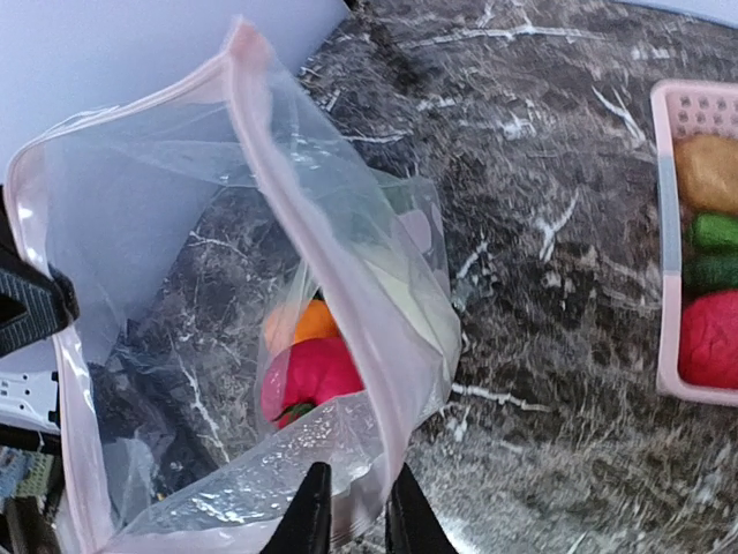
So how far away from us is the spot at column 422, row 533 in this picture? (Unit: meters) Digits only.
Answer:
0.06
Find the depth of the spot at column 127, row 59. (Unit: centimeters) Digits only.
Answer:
44
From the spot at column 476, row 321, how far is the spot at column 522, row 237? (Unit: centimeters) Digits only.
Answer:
8
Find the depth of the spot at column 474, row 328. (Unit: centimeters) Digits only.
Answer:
30
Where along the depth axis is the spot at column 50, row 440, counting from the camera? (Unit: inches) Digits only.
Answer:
20
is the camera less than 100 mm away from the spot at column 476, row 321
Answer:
no
